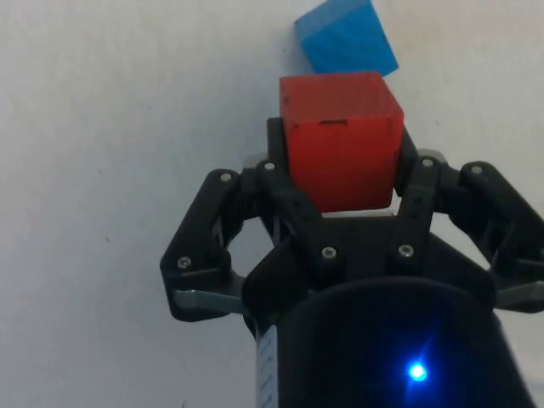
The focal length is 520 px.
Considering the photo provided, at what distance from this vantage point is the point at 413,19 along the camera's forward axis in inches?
14.63

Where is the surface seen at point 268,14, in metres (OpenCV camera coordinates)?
(-0.004, -0.139, 0.365)

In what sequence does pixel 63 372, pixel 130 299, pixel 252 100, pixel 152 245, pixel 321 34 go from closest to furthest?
pixel 321 34 → pixel 252 100 → pixel 152 245 → pixel 130 299 → pixel 63 372

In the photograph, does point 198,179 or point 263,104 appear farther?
point 198,179

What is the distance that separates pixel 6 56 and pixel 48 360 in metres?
0.329

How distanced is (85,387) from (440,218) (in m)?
0.424

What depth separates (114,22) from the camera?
1.192 ft

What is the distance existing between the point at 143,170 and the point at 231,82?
0.107m

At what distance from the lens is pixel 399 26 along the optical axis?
0.374 meters

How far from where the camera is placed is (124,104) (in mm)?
397

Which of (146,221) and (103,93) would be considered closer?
(103,93)

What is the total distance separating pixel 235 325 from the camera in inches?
21.26

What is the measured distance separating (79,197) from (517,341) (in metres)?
0.479

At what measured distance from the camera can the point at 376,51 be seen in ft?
1.093

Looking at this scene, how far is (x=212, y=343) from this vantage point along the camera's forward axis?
0.554 meters

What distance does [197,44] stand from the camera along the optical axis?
0.374 metres

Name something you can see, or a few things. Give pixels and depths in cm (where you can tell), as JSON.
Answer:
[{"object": "red cube", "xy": [340, 135]}, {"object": "blue cube", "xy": [348, 38], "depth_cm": 32.8}]

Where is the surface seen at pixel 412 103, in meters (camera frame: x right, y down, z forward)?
(0.109, -0.086, 0.408)
